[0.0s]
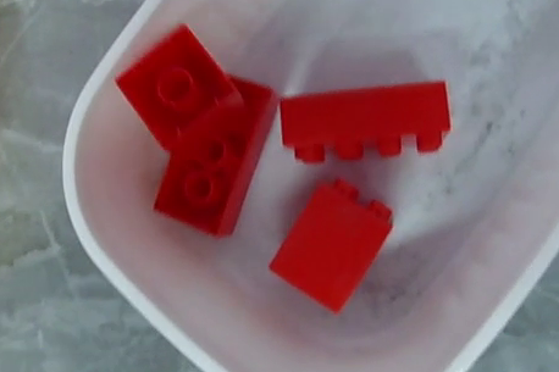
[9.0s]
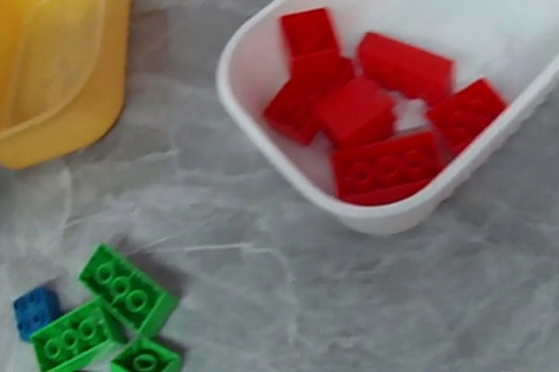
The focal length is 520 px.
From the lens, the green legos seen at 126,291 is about 305 mm away.
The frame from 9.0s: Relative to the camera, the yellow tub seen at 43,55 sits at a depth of 466 mm.
